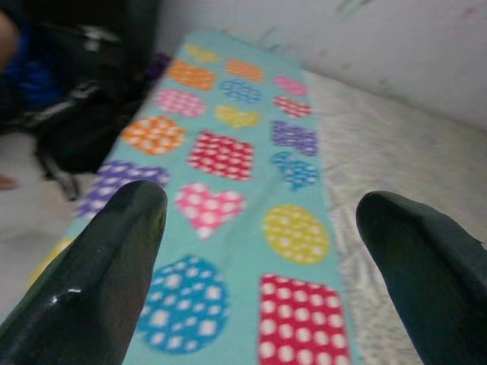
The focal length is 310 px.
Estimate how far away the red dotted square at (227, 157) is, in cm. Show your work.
Physical span ≈ 13.6 cm
Edge pixels: (192, 148), (251, 163)
Span in pixels = sqrt((251 - 192)^2 + (163 - 148)^2) = 61 px
Depth = focal length * physical span / span in pixels = 310 * 13.6 / 61 = 69.1 cm
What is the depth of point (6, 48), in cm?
70.6
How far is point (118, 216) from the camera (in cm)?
7.4
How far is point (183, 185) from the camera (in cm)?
58.7
